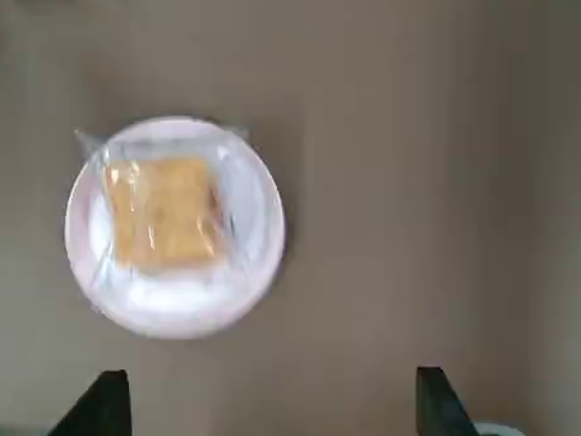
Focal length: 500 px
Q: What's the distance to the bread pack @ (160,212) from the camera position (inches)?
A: 13.8 inches
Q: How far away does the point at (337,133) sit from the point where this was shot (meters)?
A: 0.446 meters
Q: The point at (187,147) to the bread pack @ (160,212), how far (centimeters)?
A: 10.1 centimeters
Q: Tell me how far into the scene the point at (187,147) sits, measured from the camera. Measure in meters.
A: 0.434 meters
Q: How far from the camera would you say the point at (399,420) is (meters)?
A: 0.454 meters
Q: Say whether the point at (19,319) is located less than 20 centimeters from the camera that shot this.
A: no
